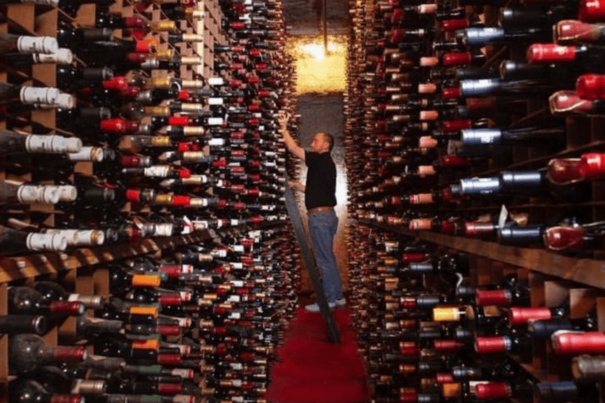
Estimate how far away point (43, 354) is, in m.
1.366
